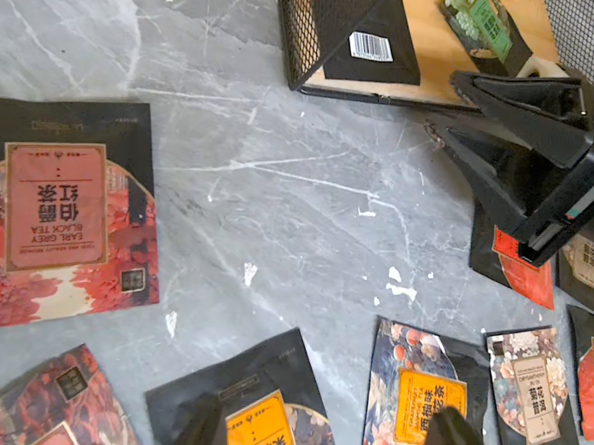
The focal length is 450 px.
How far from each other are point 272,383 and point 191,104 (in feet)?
0.460

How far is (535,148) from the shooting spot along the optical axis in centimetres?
21.7

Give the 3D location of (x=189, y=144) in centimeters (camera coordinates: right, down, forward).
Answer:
(-5.5, -3.9, 23.2)

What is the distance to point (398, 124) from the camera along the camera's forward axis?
30.6 cm

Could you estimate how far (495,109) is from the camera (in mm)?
224

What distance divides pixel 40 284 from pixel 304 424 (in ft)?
0.444

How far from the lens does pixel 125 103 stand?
217mm

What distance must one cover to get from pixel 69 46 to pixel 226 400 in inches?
6.82

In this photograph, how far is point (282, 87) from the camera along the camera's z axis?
0.265 meters

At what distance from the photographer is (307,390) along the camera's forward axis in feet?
0.772

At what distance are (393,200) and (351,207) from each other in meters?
0.035

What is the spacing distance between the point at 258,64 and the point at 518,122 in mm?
148

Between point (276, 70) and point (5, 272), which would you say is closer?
point (5, 272)

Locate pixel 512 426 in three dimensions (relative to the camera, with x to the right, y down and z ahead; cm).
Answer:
(14.1, 12.3, 29.5)

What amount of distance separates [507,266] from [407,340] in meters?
0.107

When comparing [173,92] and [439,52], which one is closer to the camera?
[173,92]

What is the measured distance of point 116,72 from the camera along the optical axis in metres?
0.221

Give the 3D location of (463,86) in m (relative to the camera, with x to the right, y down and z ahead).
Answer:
(0.091, -0.070, 0.233)

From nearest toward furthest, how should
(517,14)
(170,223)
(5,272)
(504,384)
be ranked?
(5,272) < (170,223) < (504,384) < (517,14)

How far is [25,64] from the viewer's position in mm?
203

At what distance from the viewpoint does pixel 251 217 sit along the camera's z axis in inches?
9.47

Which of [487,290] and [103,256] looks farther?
[487,290]

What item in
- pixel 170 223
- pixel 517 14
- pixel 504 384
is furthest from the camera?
pixel 517 14
